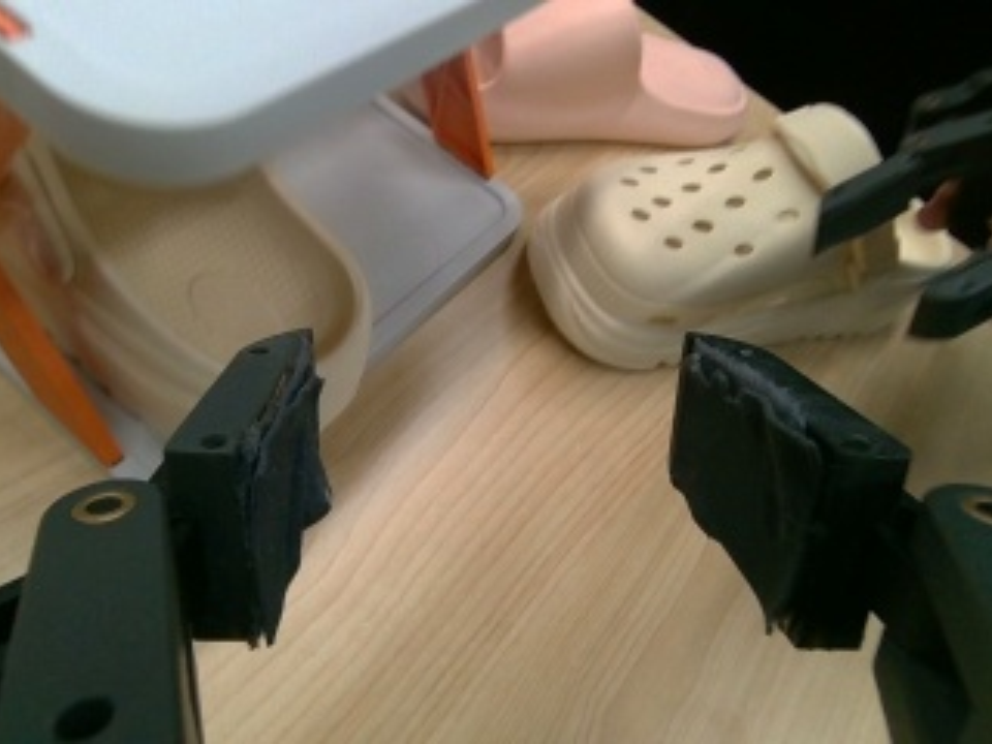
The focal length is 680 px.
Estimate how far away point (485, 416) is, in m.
0.297
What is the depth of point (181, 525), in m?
0.073
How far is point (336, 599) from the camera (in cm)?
23.8
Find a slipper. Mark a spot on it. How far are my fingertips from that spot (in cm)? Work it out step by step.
Where the fingertips would meet: pixel (491, 384), depth ≈ 11.2 cm
Slipper: pixel (671, 249), depth ≈ 29.0 cm
Ahead = object depth - fingertip depth = 29.0 - 11.2 = 17.8 cm
Right of the fingertips ≈ 9.4 cm
Down from the fingertips ≈ -5.5 cm
Total distance = sqrt(ahead^2 + right^2 + down^2) = sqrt(17.8^2 + 9.4^2 + (-5.5)^2) = 20.9 cm
